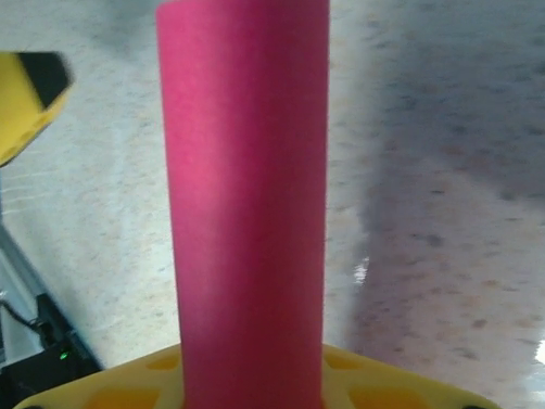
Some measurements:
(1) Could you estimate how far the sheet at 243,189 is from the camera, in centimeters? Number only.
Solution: 4.9
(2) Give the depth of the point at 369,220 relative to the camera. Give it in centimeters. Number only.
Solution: 15.9
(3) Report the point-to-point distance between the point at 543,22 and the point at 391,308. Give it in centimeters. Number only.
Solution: 10.1
